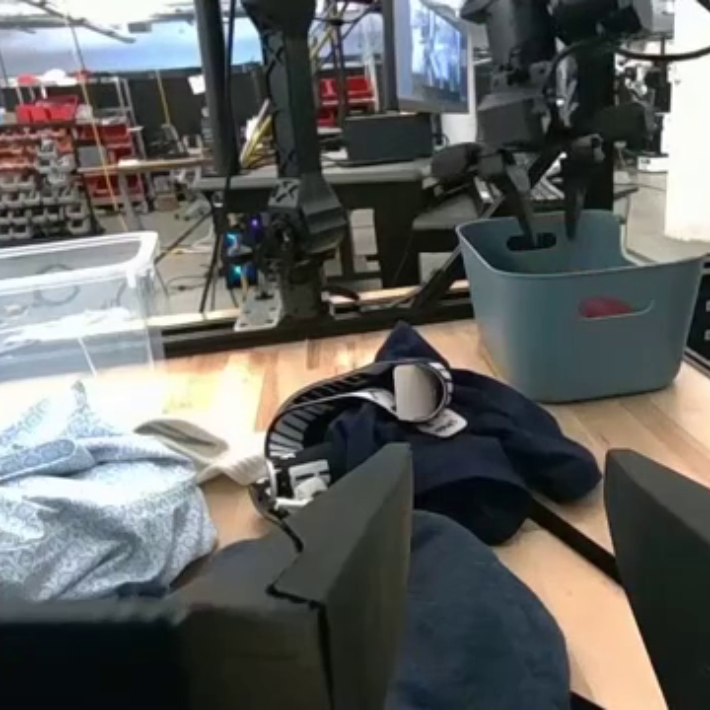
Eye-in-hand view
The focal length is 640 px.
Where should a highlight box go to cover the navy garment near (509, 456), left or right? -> right
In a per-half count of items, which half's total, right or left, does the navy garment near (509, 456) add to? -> right
